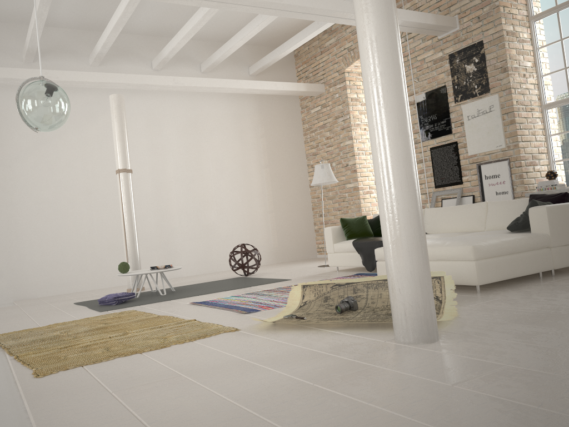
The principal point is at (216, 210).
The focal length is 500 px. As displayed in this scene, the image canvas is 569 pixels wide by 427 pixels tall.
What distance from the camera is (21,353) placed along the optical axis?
3.67 metres

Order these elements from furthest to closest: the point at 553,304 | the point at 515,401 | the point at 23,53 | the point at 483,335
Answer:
the point at 23,53 > the point at 553,304 > the point at 483,335 > the point at 515,401

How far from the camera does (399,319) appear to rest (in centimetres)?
281

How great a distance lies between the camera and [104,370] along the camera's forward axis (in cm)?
295

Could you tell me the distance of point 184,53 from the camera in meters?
10.1

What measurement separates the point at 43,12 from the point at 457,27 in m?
6.15

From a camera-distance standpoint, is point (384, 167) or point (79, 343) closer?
point (384, 167)

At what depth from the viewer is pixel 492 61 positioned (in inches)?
281

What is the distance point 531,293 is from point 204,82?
21.9 feet

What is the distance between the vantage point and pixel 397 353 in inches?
103

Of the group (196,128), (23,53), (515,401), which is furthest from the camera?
(196,128)

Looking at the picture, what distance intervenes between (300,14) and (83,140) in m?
4.52

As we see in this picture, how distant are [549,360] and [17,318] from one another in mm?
5358

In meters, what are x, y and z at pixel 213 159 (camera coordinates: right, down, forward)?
(-0.06, -1.06, 10.15)

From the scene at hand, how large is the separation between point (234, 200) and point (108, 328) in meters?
6.17

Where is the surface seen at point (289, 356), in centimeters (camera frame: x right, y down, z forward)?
(41, 82, 279)

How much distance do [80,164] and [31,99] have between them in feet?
14.3

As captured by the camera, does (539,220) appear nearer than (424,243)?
No

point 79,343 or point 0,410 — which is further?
point 79,343

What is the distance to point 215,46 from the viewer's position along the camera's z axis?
1041 centimetres

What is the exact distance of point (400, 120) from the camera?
9.22 feet

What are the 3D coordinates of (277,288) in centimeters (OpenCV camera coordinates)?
(74, 94, 601)

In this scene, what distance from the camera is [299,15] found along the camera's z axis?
21.4ft
